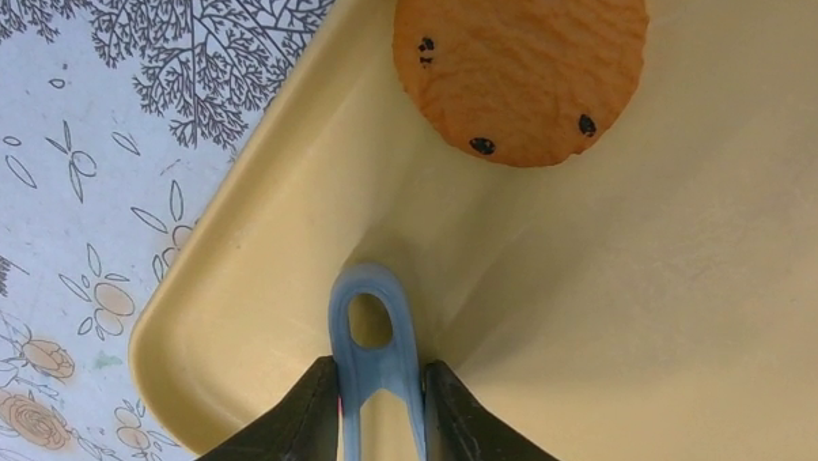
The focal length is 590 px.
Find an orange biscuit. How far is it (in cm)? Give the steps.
Pixel: (518, 34)
Endpoints: (396, 65), (642, 65)
Apparent size = 642 - 396 = 246 px
Real size ≈ 4.3 cm
Depth = focal length * real size / apparent size = 590 * 4.3 / 246 = 10.3 cm
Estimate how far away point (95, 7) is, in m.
0.12
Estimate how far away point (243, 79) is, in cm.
12.3
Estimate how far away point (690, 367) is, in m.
0.13
